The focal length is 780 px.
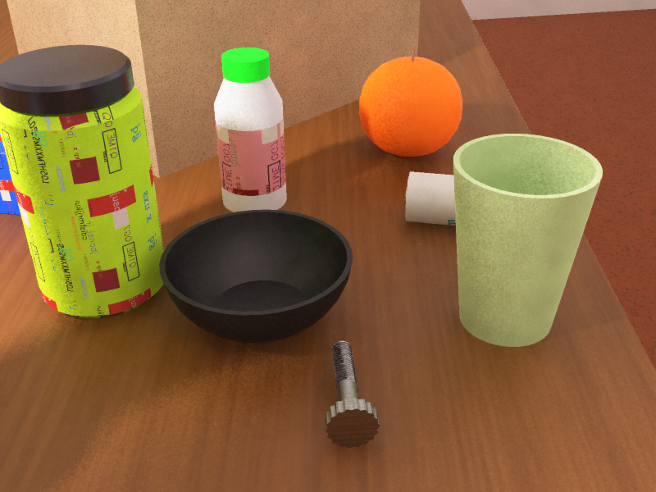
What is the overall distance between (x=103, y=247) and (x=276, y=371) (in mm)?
111

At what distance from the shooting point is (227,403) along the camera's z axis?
1.231 feet

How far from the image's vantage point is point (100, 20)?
1.805 feet

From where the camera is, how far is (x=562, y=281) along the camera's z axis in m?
0.392

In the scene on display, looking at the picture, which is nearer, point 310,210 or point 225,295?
point 225,295

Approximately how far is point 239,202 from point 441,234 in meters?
0.137

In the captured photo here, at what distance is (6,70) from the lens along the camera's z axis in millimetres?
379

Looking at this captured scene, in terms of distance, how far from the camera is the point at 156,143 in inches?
22.18

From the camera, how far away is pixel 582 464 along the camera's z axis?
341 millimetres

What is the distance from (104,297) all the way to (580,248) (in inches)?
11.41

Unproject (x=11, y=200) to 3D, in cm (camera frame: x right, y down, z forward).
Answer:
(-21.5, -3.1, 52.6)

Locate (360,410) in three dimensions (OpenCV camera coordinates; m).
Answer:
(0.014, 0.072, 0.338)

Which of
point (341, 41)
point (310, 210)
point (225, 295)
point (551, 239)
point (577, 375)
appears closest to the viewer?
point (551, 239)

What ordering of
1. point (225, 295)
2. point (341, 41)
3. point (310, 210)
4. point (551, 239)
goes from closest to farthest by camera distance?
point (551, 239)
point (225, 295)
point (310, 210)
point (341, 41)

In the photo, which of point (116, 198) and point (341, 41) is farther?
point (341, 41)

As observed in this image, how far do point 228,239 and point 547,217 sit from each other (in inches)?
7.41

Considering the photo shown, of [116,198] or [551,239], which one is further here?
[116,198]

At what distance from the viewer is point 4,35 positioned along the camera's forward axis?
0.883 metres

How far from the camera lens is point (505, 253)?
0.372 m

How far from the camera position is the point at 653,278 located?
6.445 ft

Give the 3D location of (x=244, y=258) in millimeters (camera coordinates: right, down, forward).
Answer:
(-49, 8, 459)

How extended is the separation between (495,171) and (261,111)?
16.0 cm

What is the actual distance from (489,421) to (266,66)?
261 millimetres
